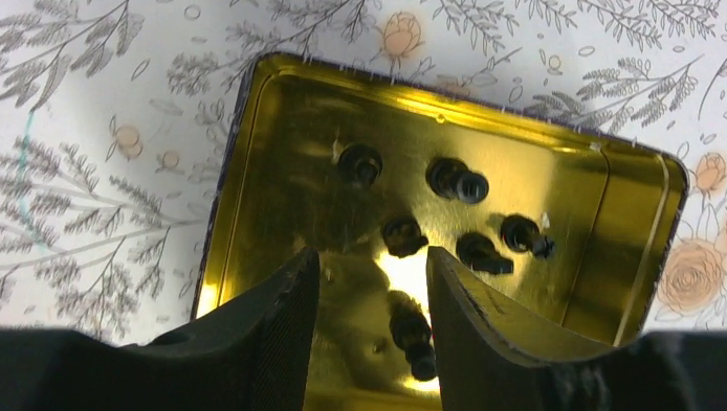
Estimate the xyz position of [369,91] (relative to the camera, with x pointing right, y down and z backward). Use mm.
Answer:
(3, -50, -196)

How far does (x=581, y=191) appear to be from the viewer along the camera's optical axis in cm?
21.7

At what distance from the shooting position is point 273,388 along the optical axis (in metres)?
0.082

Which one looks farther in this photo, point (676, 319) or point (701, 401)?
point (676, 319)

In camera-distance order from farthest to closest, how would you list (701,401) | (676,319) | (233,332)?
(676,319) > (233,332) > (701,401)

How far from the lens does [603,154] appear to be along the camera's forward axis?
211mm

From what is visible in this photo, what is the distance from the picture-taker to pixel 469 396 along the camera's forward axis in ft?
0.261

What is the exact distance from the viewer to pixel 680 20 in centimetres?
21.0

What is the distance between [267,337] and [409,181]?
0.139m

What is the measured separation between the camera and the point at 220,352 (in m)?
0.063

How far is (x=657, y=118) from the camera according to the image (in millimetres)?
218

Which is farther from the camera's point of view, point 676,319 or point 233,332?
point 676,319

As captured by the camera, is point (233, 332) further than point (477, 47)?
No

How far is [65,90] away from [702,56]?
29.4cm

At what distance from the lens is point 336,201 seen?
0.682 feet

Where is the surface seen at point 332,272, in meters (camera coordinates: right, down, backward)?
(-0.014, 0.031, -0.214)

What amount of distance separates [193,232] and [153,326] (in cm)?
5.0

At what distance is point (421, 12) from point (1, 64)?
179 mm

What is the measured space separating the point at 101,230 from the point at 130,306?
0.124ft

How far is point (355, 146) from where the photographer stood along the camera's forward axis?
203 mm

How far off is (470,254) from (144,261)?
15.1cm

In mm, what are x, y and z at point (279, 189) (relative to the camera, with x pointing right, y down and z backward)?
(-38, -7, -205)

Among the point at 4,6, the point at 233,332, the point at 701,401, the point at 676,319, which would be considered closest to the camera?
the point at 701,401
